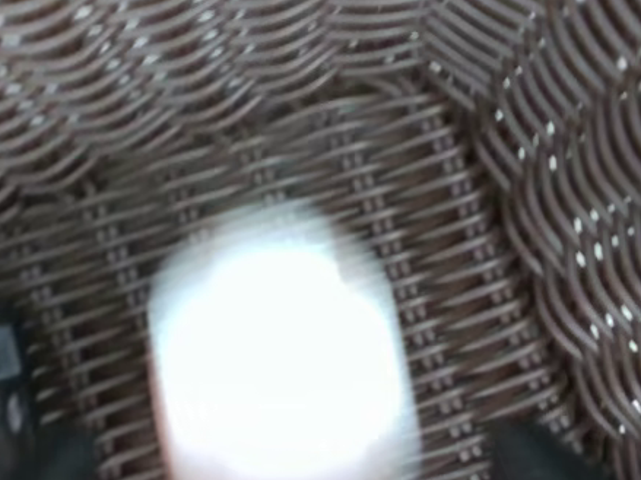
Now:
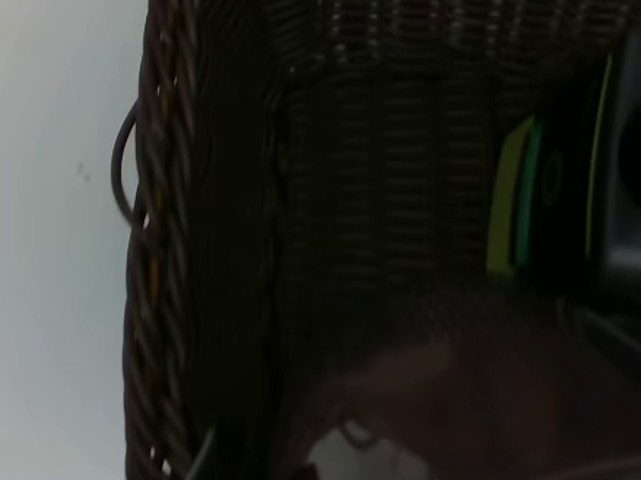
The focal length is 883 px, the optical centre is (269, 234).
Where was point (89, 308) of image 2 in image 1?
out of view
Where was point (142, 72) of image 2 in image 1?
out of view
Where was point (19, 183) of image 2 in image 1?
out of view
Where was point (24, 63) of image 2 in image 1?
out of view
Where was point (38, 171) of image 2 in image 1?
out of view
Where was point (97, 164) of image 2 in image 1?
out of view
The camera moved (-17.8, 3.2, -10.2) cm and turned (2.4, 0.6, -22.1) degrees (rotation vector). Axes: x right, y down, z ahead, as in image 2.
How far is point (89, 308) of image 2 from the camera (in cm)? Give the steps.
Match in image 1: out of view, so can't triangulate
Estimated depth ~ 30.5 cm
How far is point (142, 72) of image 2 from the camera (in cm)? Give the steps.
Match in image 1: out of view, so can't triangulate
Estimated depth ~ 22.8 cm
